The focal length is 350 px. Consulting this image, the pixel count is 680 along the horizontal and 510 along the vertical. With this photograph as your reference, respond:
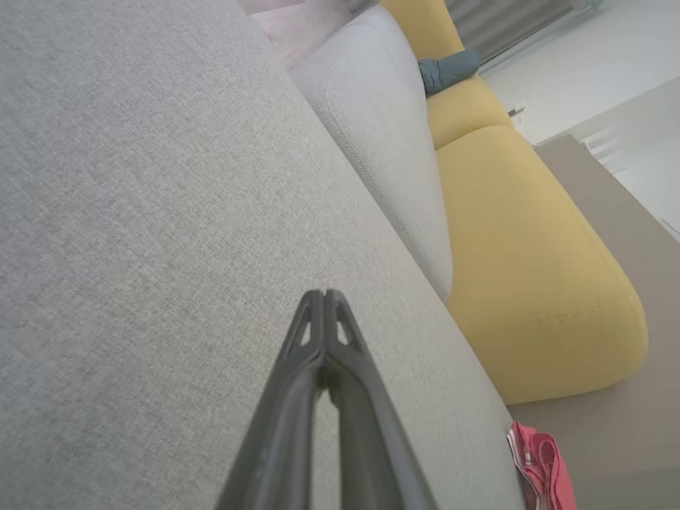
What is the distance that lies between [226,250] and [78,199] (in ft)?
0.238

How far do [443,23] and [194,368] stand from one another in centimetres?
292.9

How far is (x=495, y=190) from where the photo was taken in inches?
45.19

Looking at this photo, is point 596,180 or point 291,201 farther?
point 596,180

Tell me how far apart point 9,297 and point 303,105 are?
13.17 inches

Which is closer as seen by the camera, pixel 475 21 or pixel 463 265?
pixel 463 265

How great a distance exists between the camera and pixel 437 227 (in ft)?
2.677

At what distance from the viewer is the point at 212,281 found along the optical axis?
174 mm

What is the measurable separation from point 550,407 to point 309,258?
2.992 feet

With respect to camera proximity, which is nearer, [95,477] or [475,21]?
[95,477]

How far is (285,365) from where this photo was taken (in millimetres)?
74

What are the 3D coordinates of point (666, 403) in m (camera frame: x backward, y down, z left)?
(-0.745, 0.325, -0.716)

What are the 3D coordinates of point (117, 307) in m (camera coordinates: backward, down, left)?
(-0.133, 0.021, 0.089)

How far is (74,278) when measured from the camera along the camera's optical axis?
0.405 feet

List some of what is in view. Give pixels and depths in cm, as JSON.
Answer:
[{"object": "garment", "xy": [541, 460], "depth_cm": 49.9}]

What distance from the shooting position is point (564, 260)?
2.601ft

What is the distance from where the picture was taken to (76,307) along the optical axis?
12.1 centimetres

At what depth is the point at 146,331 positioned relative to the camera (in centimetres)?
13.8
